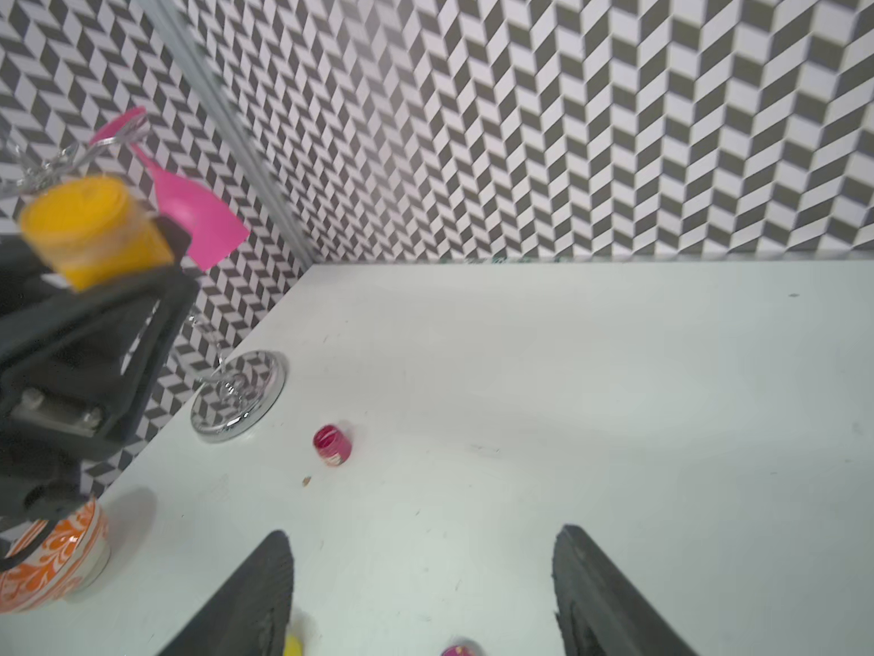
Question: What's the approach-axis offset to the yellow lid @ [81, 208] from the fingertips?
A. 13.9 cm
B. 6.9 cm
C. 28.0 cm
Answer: B.

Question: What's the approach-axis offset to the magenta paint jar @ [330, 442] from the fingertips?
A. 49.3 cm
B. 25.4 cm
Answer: B.

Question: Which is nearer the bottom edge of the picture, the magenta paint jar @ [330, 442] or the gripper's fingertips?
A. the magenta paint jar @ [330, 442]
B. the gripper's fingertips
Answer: B.

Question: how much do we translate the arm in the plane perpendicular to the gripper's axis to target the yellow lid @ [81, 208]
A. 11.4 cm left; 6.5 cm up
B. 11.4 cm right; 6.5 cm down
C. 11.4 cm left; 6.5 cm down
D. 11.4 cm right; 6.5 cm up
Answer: A.

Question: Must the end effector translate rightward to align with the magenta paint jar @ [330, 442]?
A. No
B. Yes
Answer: A.

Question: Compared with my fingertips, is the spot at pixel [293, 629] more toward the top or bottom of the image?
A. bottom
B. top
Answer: A.

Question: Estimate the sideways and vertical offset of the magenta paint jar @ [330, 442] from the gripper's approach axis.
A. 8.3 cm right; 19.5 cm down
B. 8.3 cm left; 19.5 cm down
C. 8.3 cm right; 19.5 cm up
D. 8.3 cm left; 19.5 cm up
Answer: B.

